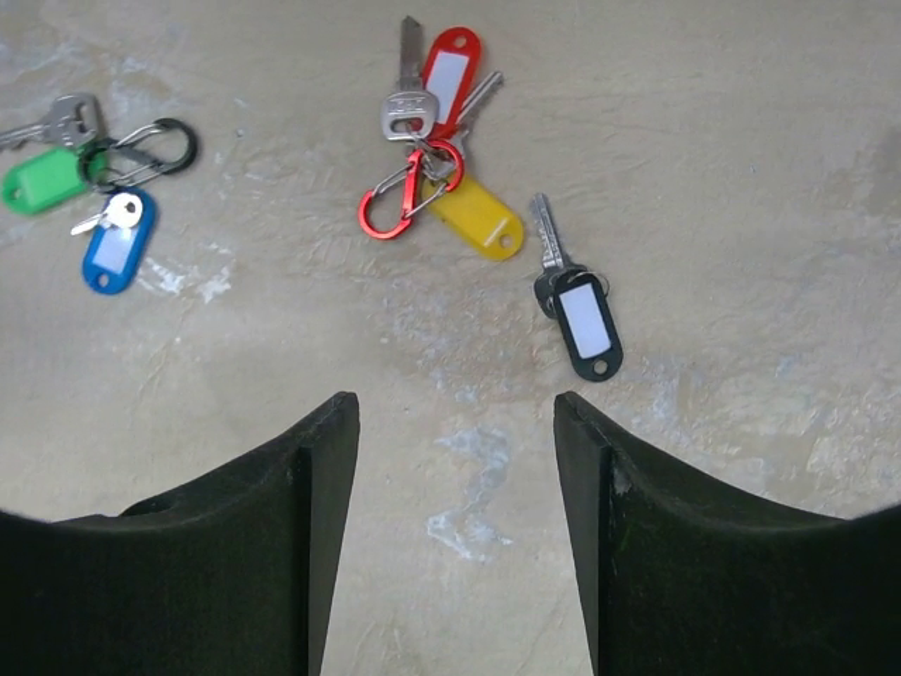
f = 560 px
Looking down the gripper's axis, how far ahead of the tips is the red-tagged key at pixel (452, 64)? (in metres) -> Still 0.155 m.
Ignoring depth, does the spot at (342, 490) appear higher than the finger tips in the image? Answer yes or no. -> No.
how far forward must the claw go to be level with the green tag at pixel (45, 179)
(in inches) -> 4.9 in more.
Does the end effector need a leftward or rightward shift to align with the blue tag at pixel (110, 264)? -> Left, I think.
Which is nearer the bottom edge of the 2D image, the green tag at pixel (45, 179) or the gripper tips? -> The gripper tips are nearer the bottom of the 2D image than the green tag at pixel (45, 179).
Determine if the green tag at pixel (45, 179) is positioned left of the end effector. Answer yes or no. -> yes
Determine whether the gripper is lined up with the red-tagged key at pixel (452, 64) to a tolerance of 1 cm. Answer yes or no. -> no
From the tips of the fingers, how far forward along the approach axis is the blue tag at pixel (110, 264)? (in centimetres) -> Around 9.7 cm to go.
